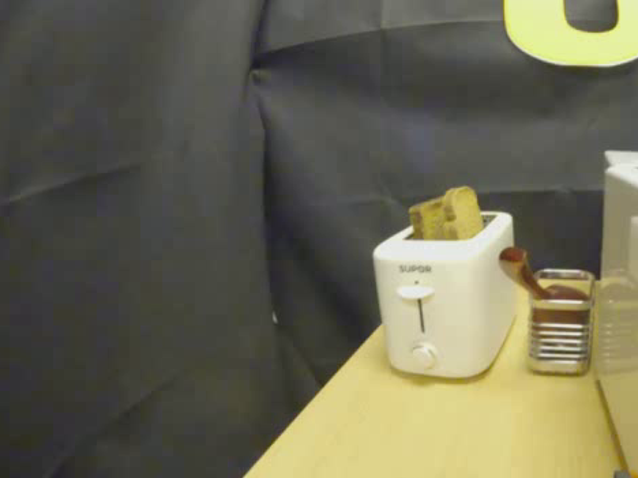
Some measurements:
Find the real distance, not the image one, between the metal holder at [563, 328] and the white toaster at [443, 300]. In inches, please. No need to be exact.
Estimated: 6 in.
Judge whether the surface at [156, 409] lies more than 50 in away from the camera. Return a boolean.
False
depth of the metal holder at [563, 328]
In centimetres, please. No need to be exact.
I'd say 42 cm.
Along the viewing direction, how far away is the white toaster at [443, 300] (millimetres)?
I'd estimate 440 mm.
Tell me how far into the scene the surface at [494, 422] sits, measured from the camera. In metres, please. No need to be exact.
0.37 m from the camera.
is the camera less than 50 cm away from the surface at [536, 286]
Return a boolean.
True
